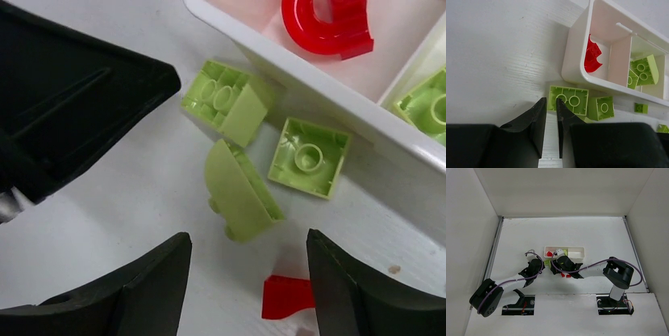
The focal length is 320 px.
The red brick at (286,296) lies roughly 37 mm from the fingertips.
